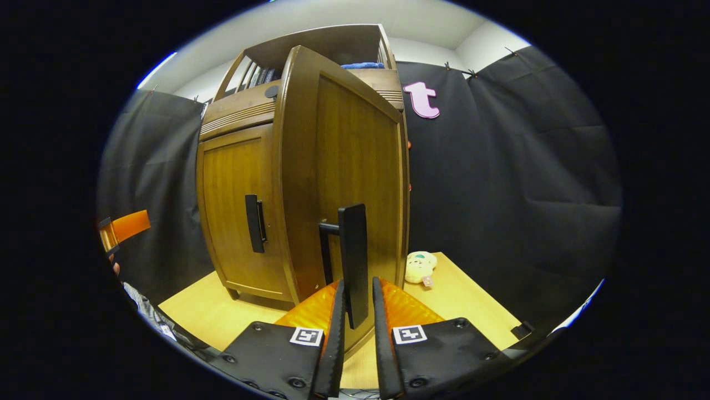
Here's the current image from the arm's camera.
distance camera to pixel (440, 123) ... 0.813 m
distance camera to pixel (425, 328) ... 0.061 m
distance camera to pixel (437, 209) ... 0.840 m
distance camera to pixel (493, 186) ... 0.783 m
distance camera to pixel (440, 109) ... 0.810 m
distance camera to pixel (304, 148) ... 0.115 m
